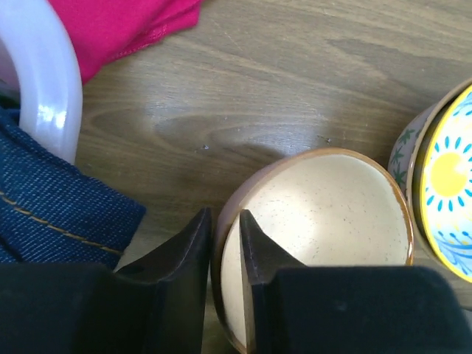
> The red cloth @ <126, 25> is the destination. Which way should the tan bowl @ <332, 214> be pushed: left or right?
left
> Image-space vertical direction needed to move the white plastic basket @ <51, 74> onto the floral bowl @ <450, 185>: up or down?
down
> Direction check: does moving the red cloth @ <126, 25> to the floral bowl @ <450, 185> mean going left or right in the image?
right
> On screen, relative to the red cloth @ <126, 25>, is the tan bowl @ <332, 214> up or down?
down
